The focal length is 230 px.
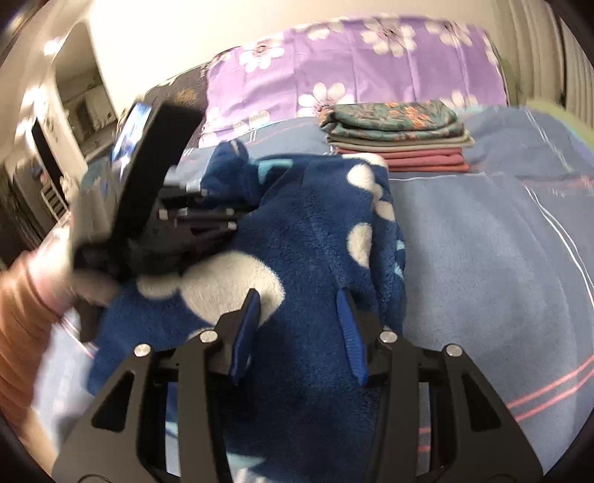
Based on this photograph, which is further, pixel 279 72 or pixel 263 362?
pixel 279 72

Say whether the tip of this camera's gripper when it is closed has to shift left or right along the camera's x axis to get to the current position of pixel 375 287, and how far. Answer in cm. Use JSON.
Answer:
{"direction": "right", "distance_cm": 4.2}

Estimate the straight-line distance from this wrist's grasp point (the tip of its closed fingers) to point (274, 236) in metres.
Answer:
0.04

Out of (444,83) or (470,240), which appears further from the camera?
(444,83)

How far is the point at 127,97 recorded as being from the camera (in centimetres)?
106.9

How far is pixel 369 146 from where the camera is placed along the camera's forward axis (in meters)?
0.28

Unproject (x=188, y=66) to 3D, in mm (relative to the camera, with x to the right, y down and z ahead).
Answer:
(-626, -967, 916)

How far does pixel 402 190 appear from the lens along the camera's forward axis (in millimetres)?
256

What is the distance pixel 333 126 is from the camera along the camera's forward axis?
0.28 meters

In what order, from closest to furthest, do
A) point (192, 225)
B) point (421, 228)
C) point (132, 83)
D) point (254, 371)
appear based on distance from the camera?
point (254, 371) < point (192, 225) < point (421, 228) < point (132, 83)

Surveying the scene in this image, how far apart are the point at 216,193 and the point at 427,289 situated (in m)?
0.22

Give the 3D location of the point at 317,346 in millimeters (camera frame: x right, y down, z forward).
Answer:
(9, 49, 94)

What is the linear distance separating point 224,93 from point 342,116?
3.037 ft

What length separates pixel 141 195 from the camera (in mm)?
100

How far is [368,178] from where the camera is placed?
0.16 m

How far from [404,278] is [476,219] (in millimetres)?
112

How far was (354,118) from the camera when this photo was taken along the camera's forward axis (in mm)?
268

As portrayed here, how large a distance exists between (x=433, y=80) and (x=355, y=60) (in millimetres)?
333

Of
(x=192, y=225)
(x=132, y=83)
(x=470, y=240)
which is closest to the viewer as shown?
(x=192, y=225)

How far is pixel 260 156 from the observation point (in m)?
0.54

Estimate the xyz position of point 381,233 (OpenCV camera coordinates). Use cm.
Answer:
(5.5, -0.2, 14.3)

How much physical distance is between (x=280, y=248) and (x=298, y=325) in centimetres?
4.7

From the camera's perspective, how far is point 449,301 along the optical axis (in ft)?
0.47

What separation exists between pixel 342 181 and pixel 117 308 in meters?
0.18

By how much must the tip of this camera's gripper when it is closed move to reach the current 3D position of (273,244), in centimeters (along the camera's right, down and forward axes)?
(-1.6, -3.2, 0.6)

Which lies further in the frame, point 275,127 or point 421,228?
point 275,127

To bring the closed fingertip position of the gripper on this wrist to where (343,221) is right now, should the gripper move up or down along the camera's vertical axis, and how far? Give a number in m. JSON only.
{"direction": "up", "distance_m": 0.046}
